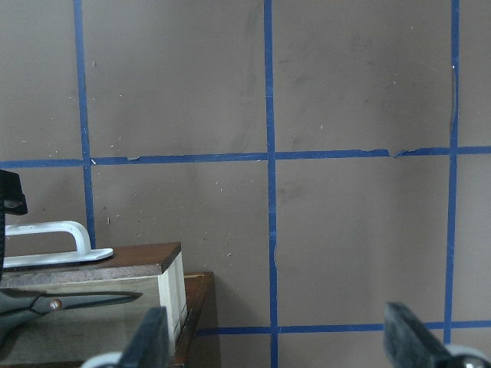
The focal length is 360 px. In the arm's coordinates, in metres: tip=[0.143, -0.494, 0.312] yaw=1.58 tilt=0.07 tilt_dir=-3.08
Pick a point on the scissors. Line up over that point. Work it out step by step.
Scissors: pixel (21, 306)
Going straight down, the gripper lands at: (259, 221)
Offset right in the image ~ -0.204 m
Offset up in the image ~ -0.044 m
Image right, in the arm's axes = (cos(yaw), sin(yaw)) = (cos(1.58), sin(1.58)) = (-0.009, 1.000)
Image up, in the arm's axes = (-sin(yaw), cos(yaw)) = (-1.000, -0.009)
Move = offset right * image right + offset up * image up = -0.204 * (-0.009, 1.000) + (-0.044) * (-1.000, -0.009) = (0.046, -0.204) m
New position = tip + move = (0.143, -0.494) + (0.046, -0.204) = (0.189, -0.698) m
Distance to move = sqrt(0.046**2 + (-0.204)**2) = 0.209 m
Lined up before the move (within 0.02 m)? 0.209 >= 0.02, so no
